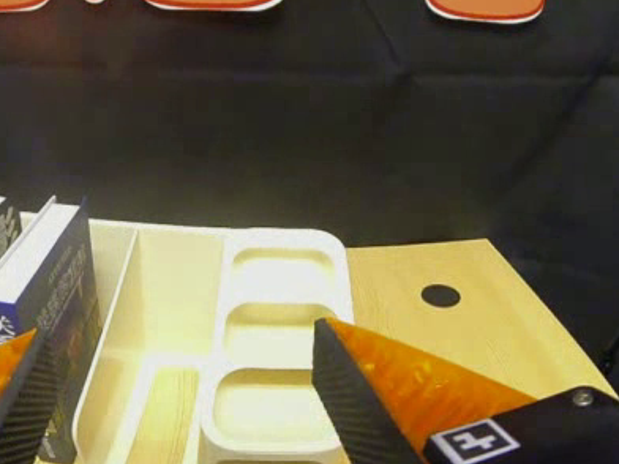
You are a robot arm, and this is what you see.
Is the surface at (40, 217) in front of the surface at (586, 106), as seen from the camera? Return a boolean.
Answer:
true
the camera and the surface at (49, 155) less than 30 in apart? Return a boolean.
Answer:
true
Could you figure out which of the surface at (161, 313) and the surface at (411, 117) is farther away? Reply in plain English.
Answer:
My answer is the surface at (411, 117).
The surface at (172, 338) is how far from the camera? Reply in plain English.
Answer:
That's 20.3 in.
